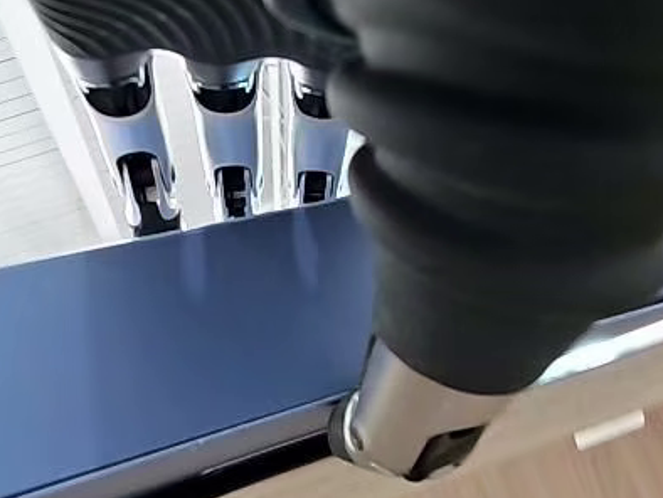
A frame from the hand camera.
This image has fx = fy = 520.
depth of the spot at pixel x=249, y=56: 100 millimetres
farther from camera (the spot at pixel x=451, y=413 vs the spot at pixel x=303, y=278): the spot at pixel x=303, y=278
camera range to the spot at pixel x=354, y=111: 62 millimetres
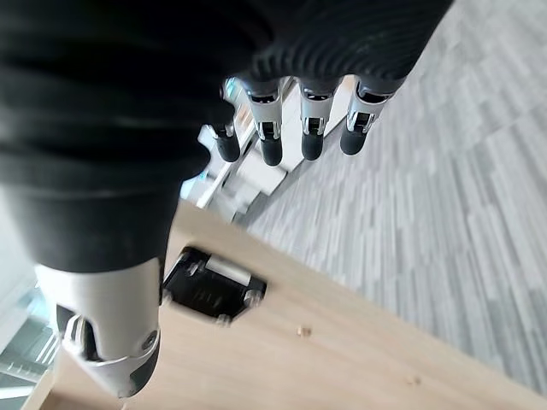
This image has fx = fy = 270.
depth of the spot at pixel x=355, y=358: 196 millimetres
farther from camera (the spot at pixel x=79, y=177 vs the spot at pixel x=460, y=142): the spot at pixel x=460, y=142
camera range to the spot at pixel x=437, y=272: 926 millimetres
